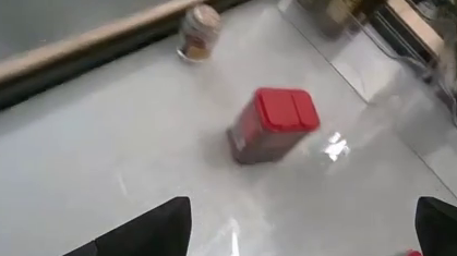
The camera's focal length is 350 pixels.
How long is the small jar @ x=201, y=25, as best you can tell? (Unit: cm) 6.5
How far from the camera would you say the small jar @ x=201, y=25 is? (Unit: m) 0.376
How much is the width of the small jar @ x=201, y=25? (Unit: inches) 1.6
